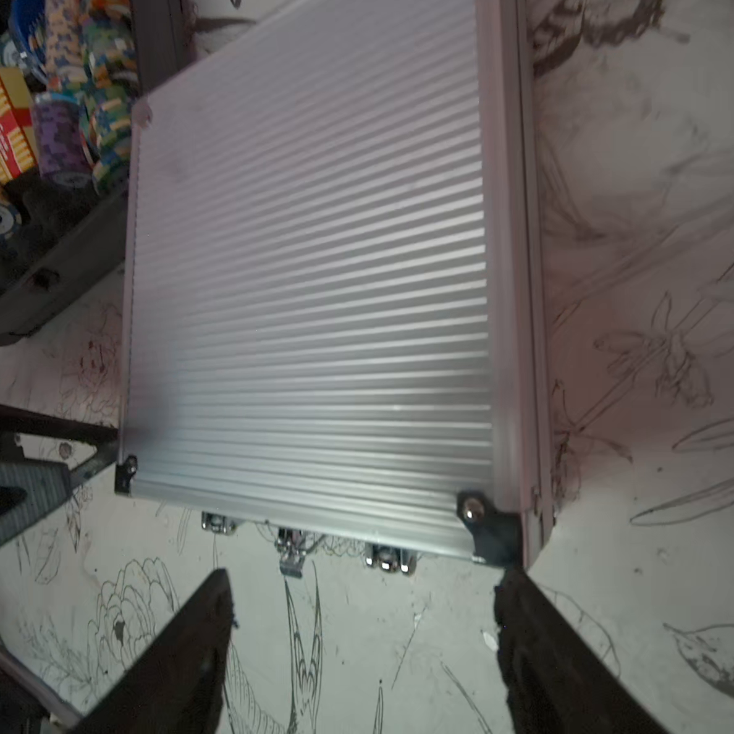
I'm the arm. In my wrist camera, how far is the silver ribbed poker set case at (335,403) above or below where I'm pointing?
0.005m up.
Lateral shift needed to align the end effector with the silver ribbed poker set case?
0.012m left.
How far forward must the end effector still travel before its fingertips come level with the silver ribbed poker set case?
0.067m.
